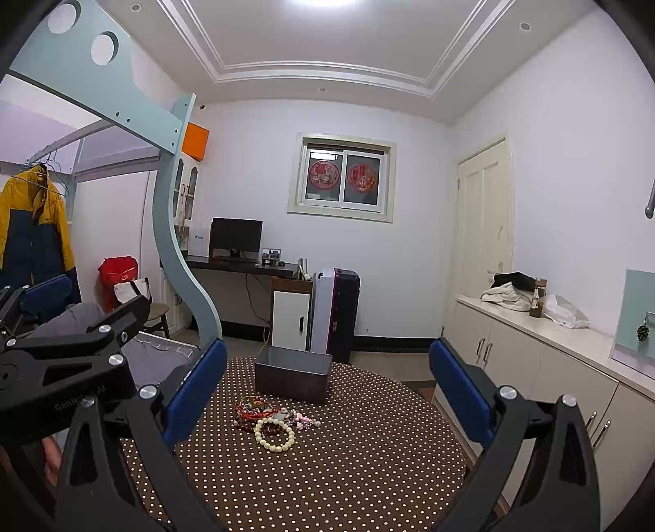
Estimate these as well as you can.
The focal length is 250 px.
Measured in 3D, the distance from pixel x=364, y=460 to pixel x=471, y=410 is 0.31 meters.
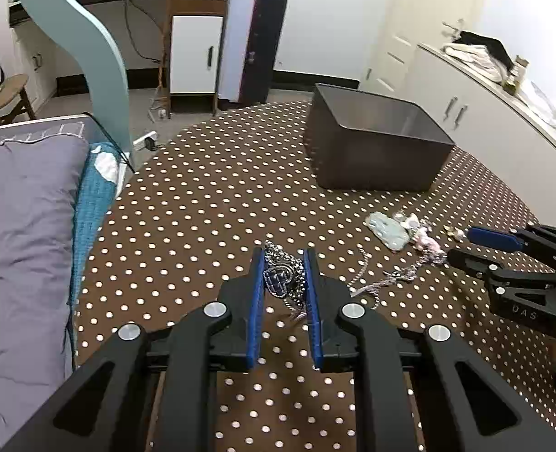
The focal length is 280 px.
Measured in 3D, the distance from pixel x=129, y=90 to pixel x=293, y=294 is 2.12 meters.
